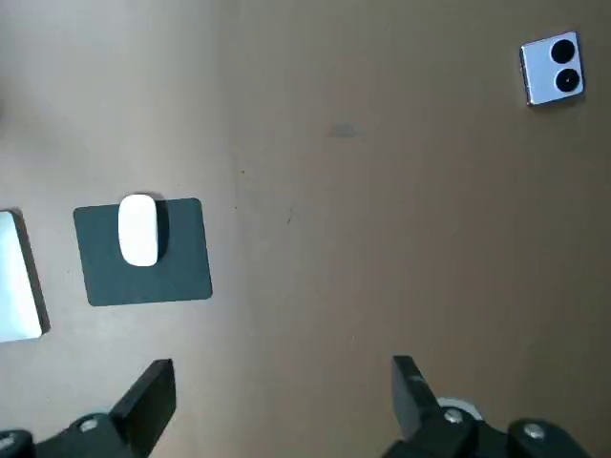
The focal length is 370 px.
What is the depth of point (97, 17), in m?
0.548
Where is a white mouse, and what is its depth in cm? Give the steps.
Position in the image: (138, 242)
Opposite edges: (138, 194), (138, 265)
Apparent span = 265 - 194 = 71 px
True span ≈ 11.1 cm
Depth = focal length × true span / apparent span = 370 × 11.1 / 71 = 57.8 cm
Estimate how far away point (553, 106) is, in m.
0.543
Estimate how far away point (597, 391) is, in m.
0.597
